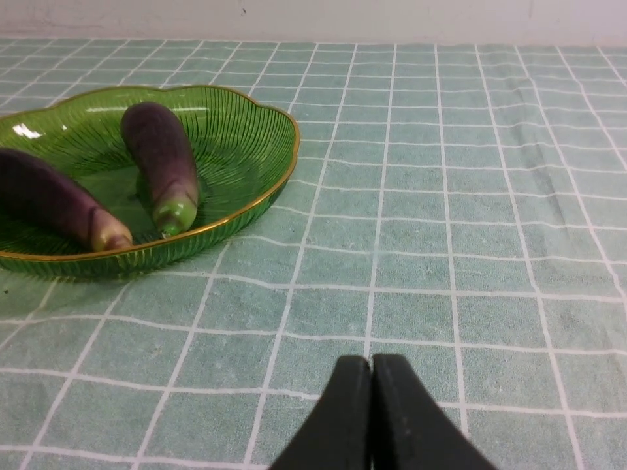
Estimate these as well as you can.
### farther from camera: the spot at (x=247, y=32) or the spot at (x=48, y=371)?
Between the spot at (x=247, y=32) and the spot at (x=48, y=371), the greater distance from the camera belongs to the spot at (x=247, y=32).

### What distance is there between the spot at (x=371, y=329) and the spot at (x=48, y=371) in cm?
From the spot at (x=371, y=329) to the spot at (x=48, y=371) it is 17.0 cm.

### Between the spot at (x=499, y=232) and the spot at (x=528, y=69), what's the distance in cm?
The Euclidean distance from the spot at (x=499, y=232) to the spot at (x=528, y=69) measures 34.3 cm.

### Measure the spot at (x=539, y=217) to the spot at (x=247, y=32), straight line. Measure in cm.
A string stretched from the spot at (x=539, y=217) to the spot at (x=247, y=32) would measure 51.0 cm.

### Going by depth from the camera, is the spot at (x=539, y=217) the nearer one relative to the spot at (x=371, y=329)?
No.

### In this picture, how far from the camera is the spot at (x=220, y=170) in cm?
In this image, the depth of the spot at (x=220, y=170) is roughly 49.1 cm.

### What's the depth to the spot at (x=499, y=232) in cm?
The spot at (x=499, y=232) sits 40.2 cm from the camera.

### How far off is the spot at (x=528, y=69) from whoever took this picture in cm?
The distance between the lens and the spot at (x=528, y=69) is 66.5 cm.

